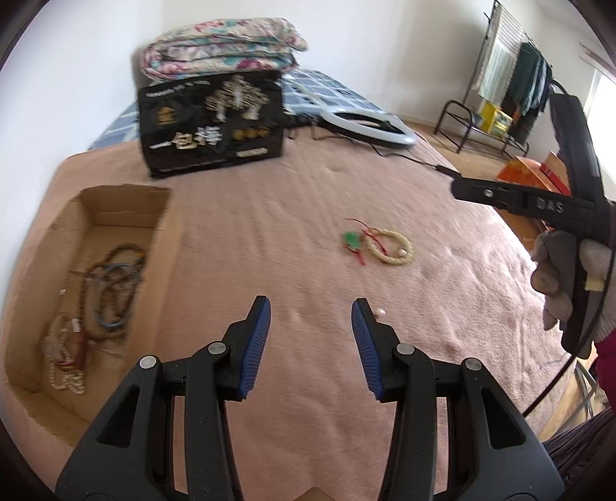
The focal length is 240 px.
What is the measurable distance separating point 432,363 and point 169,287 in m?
0.234

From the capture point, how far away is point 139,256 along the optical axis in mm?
215

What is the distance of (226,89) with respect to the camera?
0.288m

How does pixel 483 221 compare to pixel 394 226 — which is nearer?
pixel 394 226

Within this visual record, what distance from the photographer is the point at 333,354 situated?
19.4 centimetres

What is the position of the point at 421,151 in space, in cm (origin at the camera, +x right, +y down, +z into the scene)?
(29.0, -23.6, 52.9)

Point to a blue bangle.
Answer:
[115, 292]

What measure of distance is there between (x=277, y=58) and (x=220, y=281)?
1.079 meters

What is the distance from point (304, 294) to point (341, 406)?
0.114m

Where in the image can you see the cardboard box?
(92, 210)

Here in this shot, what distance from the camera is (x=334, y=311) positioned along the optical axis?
22.2cm

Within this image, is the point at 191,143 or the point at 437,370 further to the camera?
the point at 191,143

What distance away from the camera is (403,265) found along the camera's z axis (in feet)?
0.895

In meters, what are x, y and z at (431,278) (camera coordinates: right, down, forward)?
(0.153, 0.044, 0.265)

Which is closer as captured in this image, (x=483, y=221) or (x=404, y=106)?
(x=483, y=221)

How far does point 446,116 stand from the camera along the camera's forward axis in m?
1.757

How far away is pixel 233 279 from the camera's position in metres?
0.229

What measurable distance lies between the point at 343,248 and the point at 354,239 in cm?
2.2

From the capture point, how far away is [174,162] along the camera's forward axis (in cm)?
31.2
